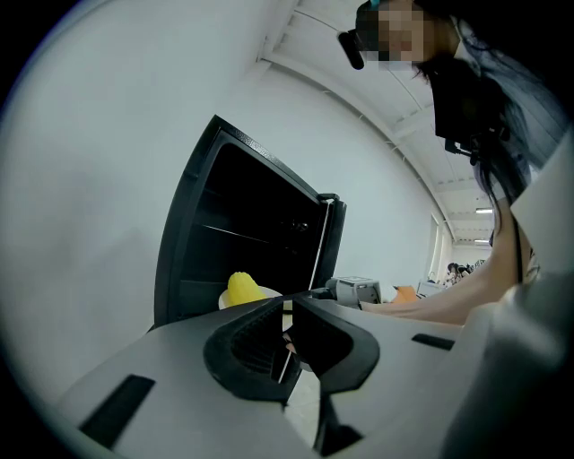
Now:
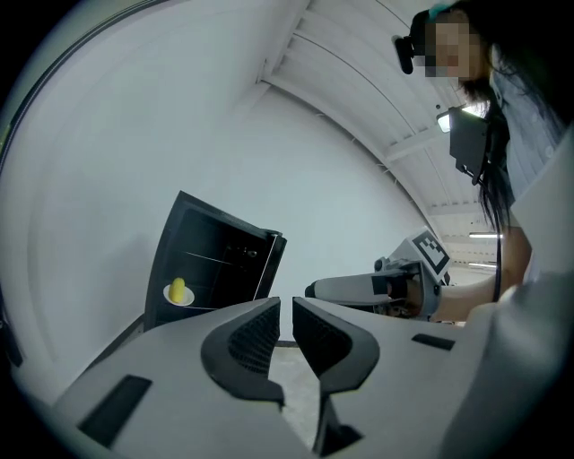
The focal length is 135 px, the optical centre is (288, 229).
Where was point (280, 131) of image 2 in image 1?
[288, 107]
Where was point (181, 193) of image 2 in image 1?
[216, 119]
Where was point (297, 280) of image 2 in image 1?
hidden
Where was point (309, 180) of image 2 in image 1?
[325, 157]
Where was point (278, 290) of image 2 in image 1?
hidden
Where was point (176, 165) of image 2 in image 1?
[179, 140]
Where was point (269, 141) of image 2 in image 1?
[278, 116]
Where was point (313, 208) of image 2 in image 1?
[332, 186]
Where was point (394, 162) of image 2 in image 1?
[401, 139]
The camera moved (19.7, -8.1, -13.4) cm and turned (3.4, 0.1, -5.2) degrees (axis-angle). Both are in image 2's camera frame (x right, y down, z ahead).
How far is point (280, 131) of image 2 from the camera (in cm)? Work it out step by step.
Match in image 1: (288, 107)
Lens distortion: too large to triangulate
Depth by eye: about 129.9 cm
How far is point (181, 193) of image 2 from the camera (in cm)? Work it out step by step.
Match in image 1: (216, 119)
Lens distortion: too large to triangulate
Depth by eye: about 31.5 cm
